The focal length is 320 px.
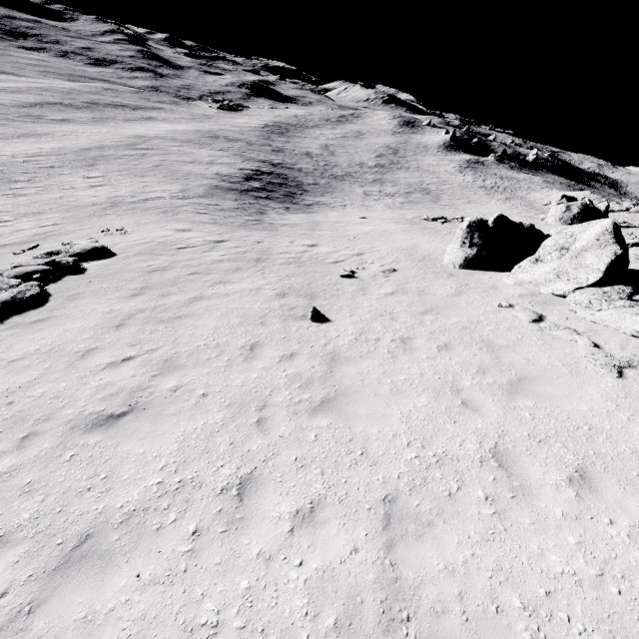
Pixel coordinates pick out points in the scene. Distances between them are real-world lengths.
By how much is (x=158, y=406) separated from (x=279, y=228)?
62.5 feet

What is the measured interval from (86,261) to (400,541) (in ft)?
54.6

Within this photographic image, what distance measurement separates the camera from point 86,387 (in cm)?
704

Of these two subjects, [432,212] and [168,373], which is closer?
[168,373]

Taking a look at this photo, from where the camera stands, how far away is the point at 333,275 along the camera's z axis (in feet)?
47.6

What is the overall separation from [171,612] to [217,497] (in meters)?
1.38

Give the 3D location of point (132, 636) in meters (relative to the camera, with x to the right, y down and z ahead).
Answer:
(-2.02, 3.41, 3.44)

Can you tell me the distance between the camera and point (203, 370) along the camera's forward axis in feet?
25.2

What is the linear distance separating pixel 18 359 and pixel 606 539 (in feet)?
38.8

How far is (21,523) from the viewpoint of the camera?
4480 mm

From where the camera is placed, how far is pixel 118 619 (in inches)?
141

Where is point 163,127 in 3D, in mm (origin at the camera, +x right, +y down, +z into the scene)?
(-32462, -39929, 66375)

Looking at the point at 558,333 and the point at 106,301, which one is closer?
the point at 558,333

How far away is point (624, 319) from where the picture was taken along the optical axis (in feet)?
29.2

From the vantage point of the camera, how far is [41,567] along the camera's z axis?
401 cm

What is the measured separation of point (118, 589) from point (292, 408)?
3612 millimetres

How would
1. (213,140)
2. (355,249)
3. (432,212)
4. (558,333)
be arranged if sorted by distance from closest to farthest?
(558,333) → (355,249) → (432,212) → (213,140)

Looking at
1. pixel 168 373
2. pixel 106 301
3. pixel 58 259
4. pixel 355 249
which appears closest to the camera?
pixel 168 373

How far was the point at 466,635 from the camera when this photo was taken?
3393 millimetres

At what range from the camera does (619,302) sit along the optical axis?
9664 millimetres

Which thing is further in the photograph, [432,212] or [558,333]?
[432,212]

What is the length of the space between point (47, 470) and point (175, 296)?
23.3ft

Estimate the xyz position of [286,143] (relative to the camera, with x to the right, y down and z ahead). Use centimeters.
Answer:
(-787, -4147, 7519)
